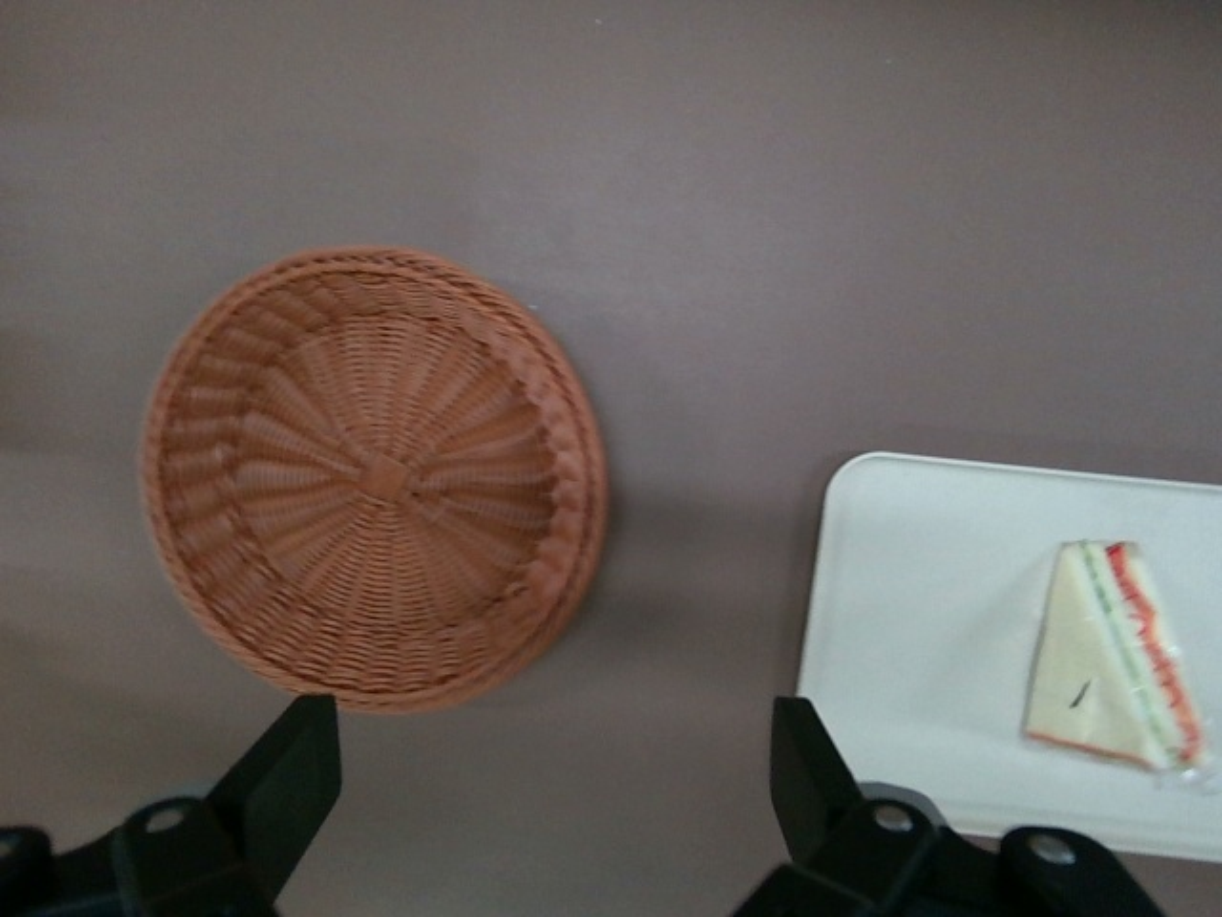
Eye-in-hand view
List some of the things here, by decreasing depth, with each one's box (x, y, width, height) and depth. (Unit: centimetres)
white tray: [798, 453, 424, 409]; 50.6 cm
brown wicker basket: [143, 248, 464, 465]; 49.6 cm

